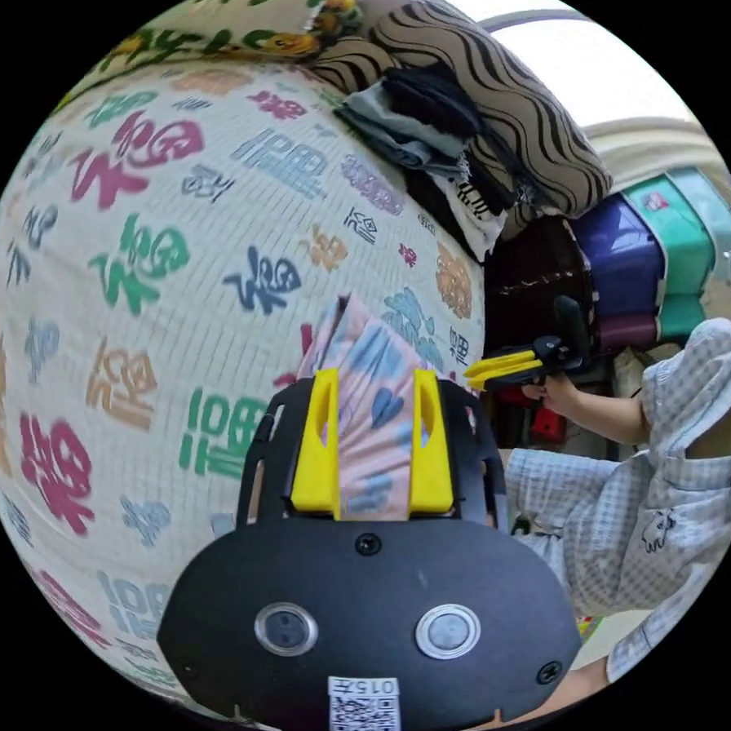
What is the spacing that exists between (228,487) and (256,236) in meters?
0.252

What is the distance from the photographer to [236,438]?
18.4 cm

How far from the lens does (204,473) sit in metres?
0.162

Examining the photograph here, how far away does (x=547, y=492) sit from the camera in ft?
1.121

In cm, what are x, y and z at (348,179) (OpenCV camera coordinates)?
(-3.0, -30.5, 30.5)

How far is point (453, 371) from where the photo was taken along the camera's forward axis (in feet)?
1.339

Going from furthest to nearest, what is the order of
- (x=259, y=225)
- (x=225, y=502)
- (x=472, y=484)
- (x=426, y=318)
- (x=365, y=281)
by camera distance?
(x=426, y=318), (x=365, y=281), (x=259, y=225), (x=225, y=502), (x=472, y=484)

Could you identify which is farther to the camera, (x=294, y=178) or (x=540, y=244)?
(x=540, y=244)

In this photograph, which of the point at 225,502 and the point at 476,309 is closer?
the point at 225,502

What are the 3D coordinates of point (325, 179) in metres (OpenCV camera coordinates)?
(-0.062, -0.278, 0.275)

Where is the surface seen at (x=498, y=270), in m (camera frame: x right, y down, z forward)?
(0.485, -0.350, 0.715)

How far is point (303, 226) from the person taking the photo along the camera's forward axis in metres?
0.246

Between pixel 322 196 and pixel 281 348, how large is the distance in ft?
0.744

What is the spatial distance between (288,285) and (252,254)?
5.2cm

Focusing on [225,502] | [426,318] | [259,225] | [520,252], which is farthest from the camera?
[520,252]

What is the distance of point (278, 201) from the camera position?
22.7 centimetres

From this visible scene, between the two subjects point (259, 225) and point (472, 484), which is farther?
point (259, 225)

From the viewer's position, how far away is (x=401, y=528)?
49mm

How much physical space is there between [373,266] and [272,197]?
16.6cm

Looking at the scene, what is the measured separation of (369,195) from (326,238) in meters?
0.155

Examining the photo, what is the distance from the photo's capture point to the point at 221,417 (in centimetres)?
17.9

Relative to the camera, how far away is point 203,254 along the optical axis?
0.173m

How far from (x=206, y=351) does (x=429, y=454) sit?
7.71 inches
